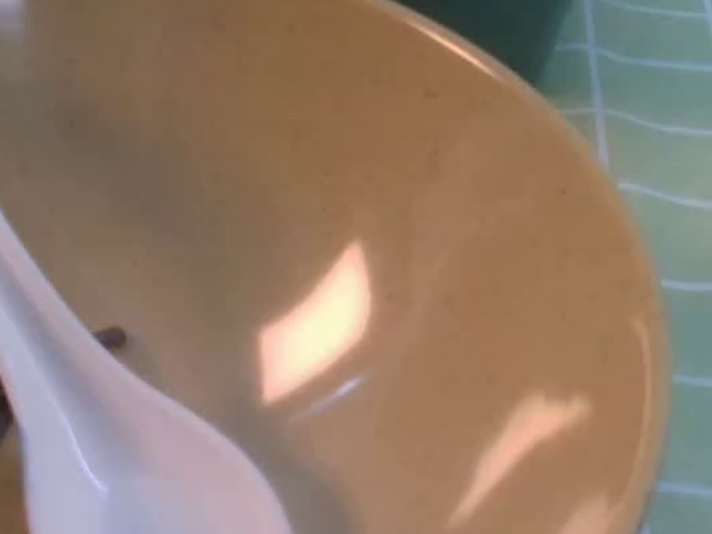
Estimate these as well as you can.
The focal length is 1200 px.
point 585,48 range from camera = 39 centimeters
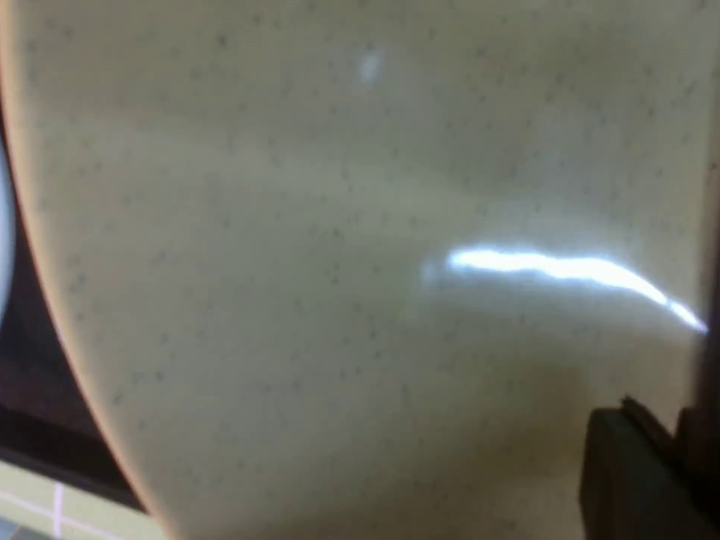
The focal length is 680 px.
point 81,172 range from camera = 9 centimeters
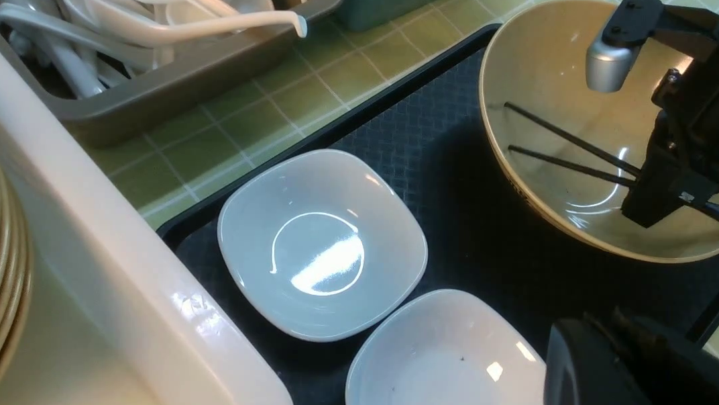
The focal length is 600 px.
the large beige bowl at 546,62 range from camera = 48 centimeters
